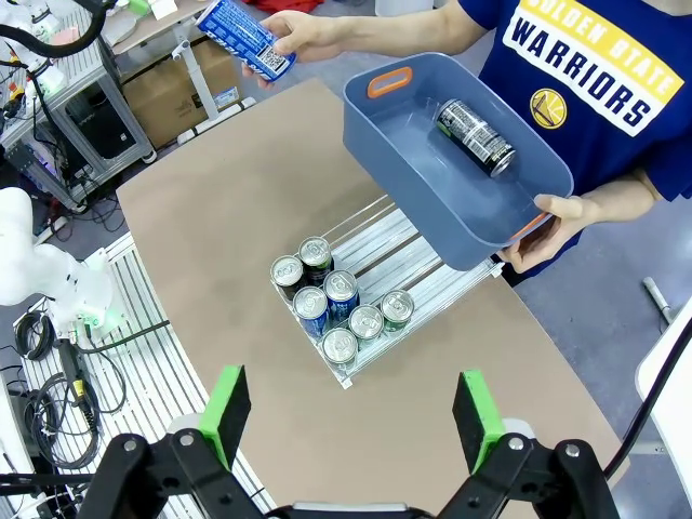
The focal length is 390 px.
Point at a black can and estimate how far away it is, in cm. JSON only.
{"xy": [481, 143], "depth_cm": 48.2}
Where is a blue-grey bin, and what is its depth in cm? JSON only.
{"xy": [378, 137], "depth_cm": 44.0}
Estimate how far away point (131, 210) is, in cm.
81.6
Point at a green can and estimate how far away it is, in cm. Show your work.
Position in the image: (397, 302)
Edge pixels: (395, 290), (401, 329)
Apparent span = √((401 - 395)² + (329 - 290)²) = 39 px
Actual span ≈ 6.2 cm
Distance = focal length · actual span / apparent span = 390 · 6.2 / 39 = 62.0 cm
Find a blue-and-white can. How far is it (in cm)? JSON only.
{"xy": [261, 54], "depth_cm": 45.7}
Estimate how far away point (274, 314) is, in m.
0.722
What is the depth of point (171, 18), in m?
1.289
